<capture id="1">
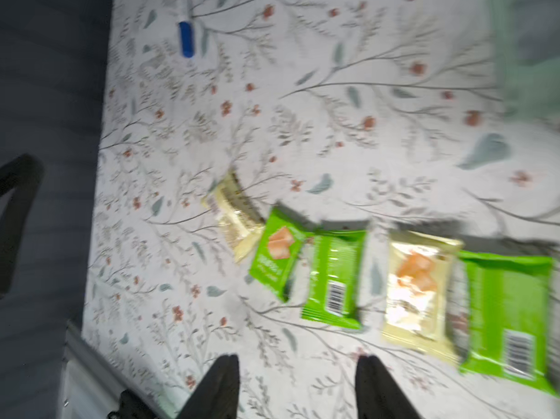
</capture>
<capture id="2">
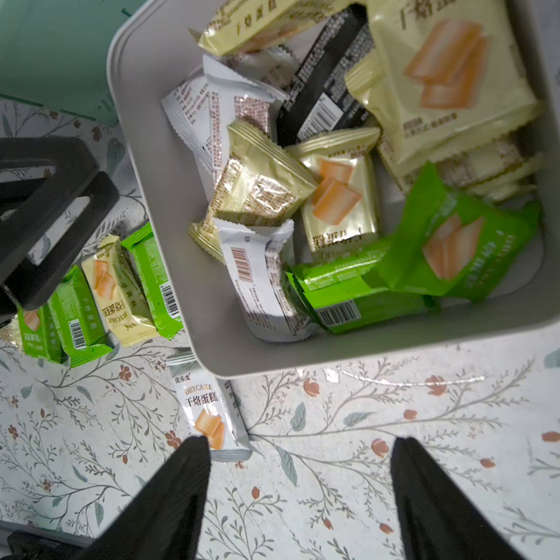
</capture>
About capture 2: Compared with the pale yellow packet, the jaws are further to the right in the image.
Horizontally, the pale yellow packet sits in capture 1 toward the right.
